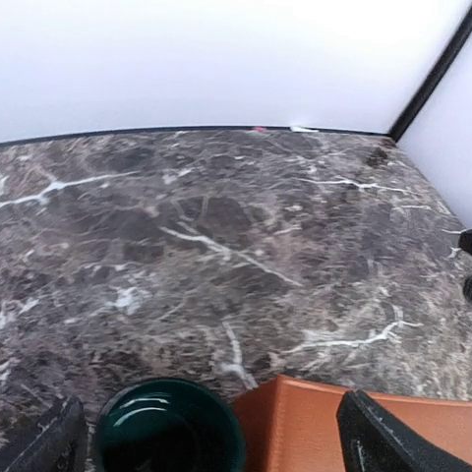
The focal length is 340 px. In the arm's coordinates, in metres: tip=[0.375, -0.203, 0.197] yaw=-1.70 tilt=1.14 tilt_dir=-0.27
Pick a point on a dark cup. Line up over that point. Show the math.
Dark cup: pixel (165, 425)
Spot straight below the gripper: (148, 449)
Gap right in the image ≈ 0.012 m
Gap up in the image ≈ 0.021 m
Image right, in the arm's axes = (cos(yaw), sin(yaw)) = (cos(-1.70), sin(-1.70)) = (-0.129, -0.992)
Image up, in the arm's axes = (-sin(yaw), cos(yaw)) = (0.992, -0.129)
Move = gap right × image right + gap up × image up = 0.012 × (-0.129, -0.992) + 0.021 × (0.992, -0.129) = (0.019, -0.015) m
Goal = tip + move = (0.375, -0.203) + (0.019, -0.015) = (0.394, -0.218) m
Length of the move = √(0.019² + (-0.015)²) = 0.024 m
Already lined up (within 0.02 m)? 0.024 ≥ 0.02, so no
